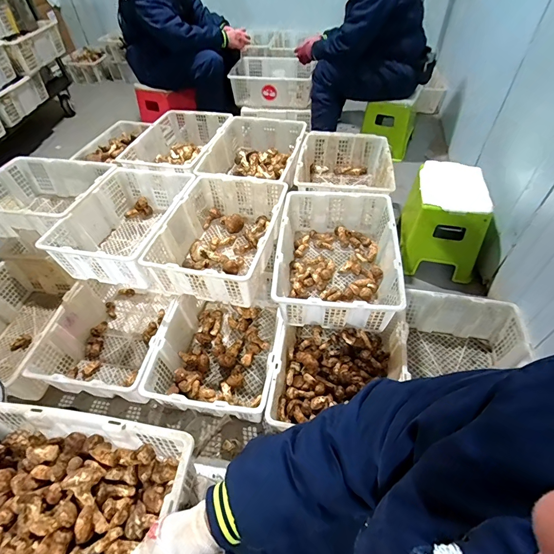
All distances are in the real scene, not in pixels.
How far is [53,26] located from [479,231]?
7.984 ft

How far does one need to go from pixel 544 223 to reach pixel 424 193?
0.380m

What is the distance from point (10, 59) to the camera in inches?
70.51

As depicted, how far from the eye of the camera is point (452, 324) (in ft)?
3.759

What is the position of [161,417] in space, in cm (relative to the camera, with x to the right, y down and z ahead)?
(-35.1, 42.8, 103.6)

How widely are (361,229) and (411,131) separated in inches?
42.07

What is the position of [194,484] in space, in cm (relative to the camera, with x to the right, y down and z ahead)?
(-17.0, 42.7, 70.0)

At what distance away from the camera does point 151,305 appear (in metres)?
1.306

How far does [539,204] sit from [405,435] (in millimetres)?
1135

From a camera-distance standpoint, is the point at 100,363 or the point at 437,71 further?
the point at 437,71

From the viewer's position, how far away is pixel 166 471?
628 mm

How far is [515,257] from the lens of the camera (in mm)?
1193

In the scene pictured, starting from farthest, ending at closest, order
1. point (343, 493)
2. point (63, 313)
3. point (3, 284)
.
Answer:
point (3, 284) → point (63, 313) → point (343, 493)

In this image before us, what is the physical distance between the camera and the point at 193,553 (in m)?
0.423

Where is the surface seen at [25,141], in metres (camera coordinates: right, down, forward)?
(-1.471, -0.789, 1.987)

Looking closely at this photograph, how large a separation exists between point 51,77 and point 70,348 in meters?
2.041

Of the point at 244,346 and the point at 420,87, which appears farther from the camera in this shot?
the point at 420,87

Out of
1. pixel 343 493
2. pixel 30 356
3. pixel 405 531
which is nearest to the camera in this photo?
pixel 405 531

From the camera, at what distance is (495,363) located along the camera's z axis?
108.2 cm

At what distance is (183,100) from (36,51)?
862 mm

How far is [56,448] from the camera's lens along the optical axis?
662mm

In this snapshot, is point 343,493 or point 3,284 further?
point 3,284

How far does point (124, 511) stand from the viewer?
607 millimetres
